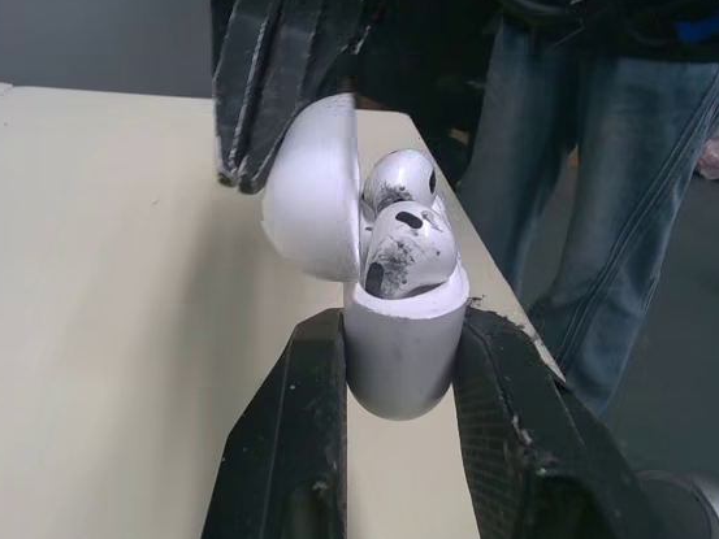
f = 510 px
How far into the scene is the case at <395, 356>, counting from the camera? 7.7 centimeters
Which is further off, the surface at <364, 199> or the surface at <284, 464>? the surface at <364, 199>
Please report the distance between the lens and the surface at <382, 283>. 7.8 centimeters
